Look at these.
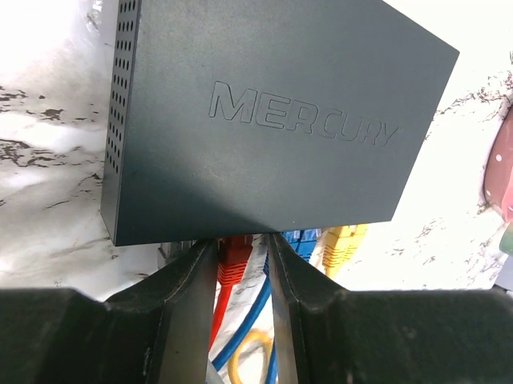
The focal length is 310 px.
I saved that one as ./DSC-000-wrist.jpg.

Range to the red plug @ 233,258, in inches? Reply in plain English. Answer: Estimated at 5.6 inches.
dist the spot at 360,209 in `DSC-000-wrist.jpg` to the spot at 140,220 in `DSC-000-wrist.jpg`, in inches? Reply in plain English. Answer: About 4.2 inches.
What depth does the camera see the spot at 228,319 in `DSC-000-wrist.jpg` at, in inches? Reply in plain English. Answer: About 7.3 inches.
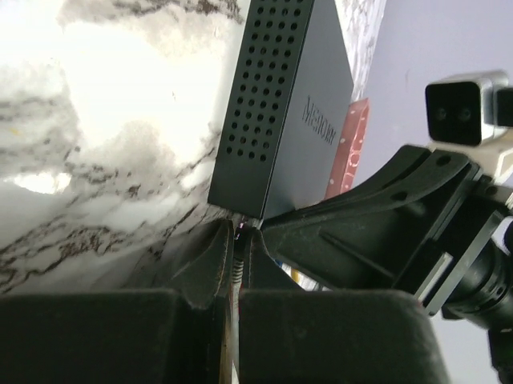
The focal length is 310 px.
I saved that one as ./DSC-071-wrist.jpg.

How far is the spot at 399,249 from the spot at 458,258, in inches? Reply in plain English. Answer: approx 1.1 inches
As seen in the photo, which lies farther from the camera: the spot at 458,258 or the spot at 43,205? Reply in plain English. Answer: I'd go with the spot at 458,258.
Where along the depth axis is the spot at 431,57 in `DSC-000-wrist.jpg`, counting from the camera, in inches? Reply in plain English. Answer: The spot at 431,57 in `DSC-000-wrist.jpg` sits about 5.6 inches away.
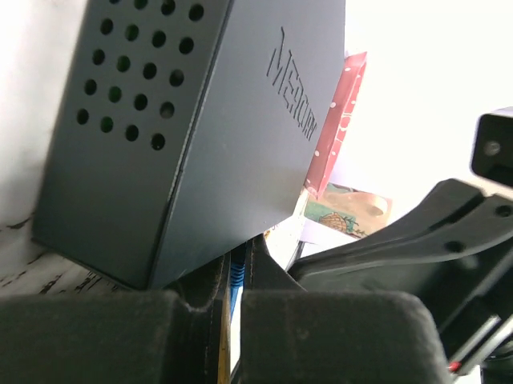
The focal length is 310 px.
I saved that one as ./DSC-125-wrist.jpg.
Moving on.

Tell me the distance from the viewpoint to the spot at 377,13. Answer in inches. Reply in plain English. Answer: Roughly 20.9 inches from the viewpoint.
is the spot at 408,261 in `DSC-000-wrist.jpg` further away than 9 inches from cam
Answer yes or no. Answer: Yes
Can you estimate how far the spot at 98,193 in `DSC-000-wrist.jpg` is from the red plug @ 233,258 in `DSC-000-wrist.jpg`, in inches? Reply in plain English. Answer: Around 2.4 inches, point to point.
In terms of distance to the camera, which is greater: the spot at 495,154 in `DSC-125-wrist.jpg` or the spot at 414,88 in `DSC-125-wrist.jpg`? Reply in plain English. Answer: That's the spot at 414,88 in `DSC-125-wrist.jpg`.
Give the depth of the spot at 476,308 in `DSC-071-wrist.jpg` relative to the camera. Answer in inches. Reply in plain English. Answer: Maybe 7.9 inches.
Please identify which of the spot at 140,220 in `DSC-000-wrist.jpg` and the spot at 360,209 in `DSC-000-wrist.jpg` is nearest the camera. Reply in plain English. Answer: the spot at 140,220 in `DSC-000-wrist.jpg`
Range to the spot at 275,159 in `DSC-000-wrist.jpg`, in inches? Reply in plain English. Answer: It's 4.7 inches away.
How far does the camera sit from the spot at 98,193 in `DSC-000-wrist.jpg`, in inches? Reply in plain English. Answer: 4.5 inches or so.
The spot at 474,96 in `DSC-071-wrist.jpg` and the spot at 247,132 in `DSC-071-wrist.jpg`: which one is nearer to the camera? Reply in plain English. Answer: The spot at 247,132 in `DSC-071-wrist.jpg`.
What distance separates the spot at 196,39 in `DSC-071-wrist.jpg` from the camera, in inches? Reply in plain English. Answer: Its depth is about 3.8 inches.
